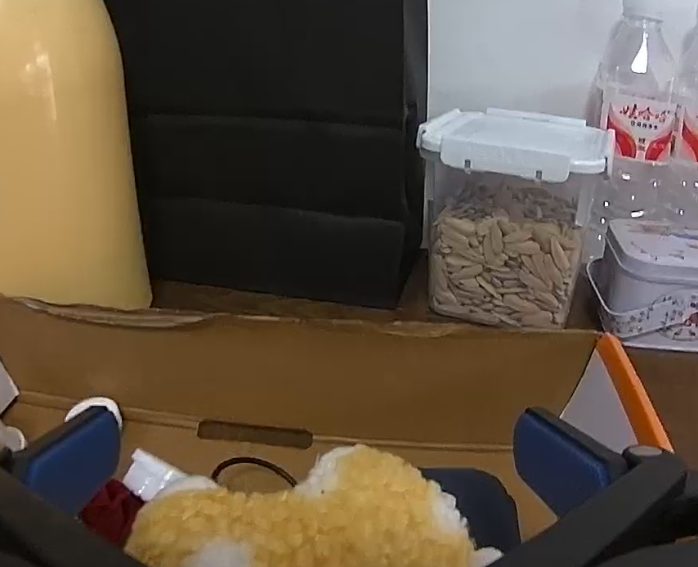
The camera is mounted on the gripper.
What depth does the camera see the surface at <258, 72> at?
About 0.385 m.
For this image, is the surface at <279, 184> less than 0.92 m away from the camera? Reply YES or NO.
YES
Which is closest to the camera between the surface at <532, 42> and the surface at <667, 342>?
The surface at <667, 342> is nearer.
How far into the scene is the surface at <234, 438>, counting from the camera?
0.294 m.
